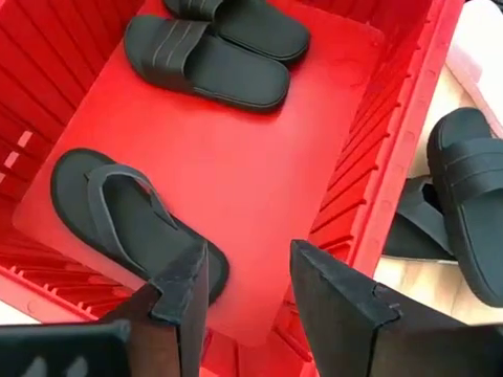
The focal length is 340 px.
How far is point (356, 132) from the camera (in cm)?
43.4
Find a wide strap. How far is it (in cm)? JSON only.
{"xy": [179, 35], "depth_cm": 47.7}
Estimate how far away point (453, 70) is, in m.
0.51
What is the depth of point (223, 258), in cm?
44.2
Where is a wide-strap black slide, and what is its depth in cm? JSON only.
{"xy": [484, 178], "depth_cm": 36.7}
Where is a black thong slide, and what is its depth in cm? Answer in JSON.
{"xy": [109, 208], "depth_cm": 44.0}
